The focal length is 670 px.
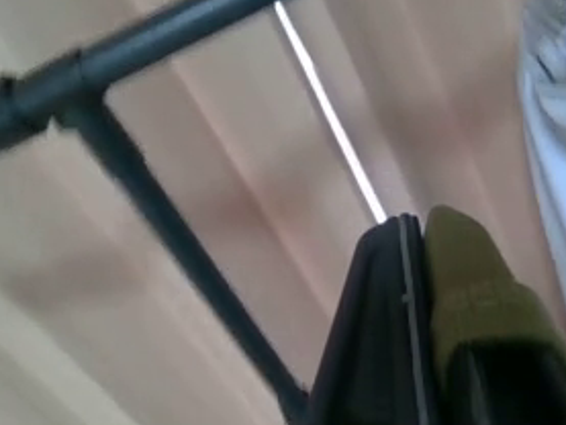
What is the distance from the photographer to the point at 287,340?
893 millimetres

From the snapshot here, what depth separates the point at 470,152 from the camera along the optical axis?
732 mm

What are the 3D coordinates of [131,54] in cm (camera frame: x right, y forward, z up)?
(-6.3, 30.5, 6.7)

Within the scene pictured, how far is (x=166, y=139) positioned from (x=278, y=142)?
0.120 meters

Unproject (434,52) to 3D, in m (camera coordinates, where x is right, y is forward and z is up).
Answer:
(0.154, 0.673, 0.161)

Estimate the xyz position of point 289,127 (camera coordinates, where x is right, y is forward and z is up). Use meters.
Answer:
(0.009, 0.735, 0.090)

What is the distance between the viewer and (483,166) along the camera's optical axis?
74.1 centimetres

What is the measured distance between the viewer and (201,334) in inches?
34.34

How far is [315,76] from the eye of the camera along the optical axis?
698 millimetres

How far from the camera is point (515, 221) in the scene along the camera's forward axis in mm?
778

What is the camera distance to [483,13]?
64.9cm

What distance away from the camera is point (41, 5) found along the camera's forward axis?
0.674 m

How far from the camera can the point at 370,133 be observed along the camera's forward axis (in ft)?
2.389
